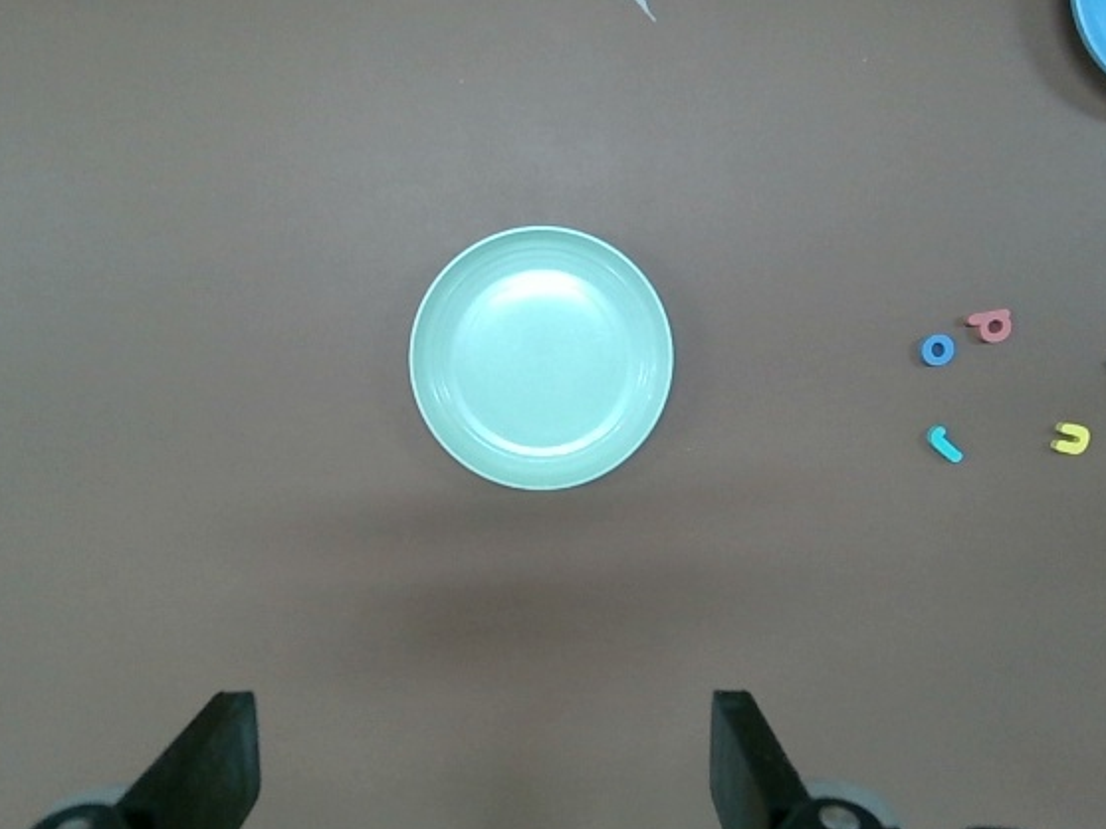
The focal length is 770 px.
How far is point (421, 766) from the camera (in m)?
0.65
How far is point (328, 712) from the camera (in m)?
0.64
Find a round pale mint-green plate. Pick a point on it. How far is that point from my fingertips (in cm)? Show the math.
Where the fingertips would meet: pixel (487, 707), depth ~ 16.4 cm
Round pale mint-green plate: pixel (540, 340), depth ~ 59.4 cm
Ahead = object depth - fingertip depth = 59.4 - 16.4 = 43.0 cm
Right of the fingertips ~ 1.4 cm
Down from the fingertips ~ -12.2 cm
Distance = sqrt(ahead**2 + right**2 + down**2) = sqrt(43.0**2 + 1.4**2 + (-12.2)**2) = 44.7 cm
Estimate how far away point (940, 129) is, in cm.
57.7
